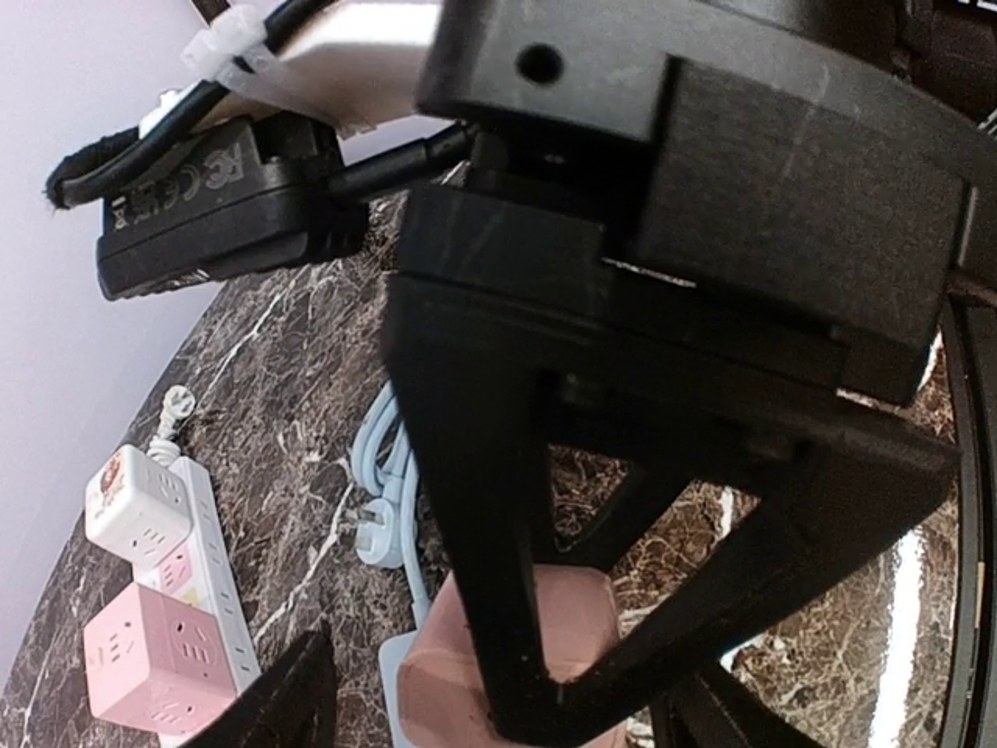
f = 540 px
**Question:** If this photo were rotated a quarter turn counterclockwise, would the white plug at pixel (379, 533) end up below or above the white power strip at pixel (209, 591)?
**Answer:** Above

**Question:** Horizontally in the camera view, the space between the white power strip at pixel (209, 591) and the white plug at pixel (379, 533) lies on which side of the white plug at pixel (379, 533), left or right?
**Answer:** Left

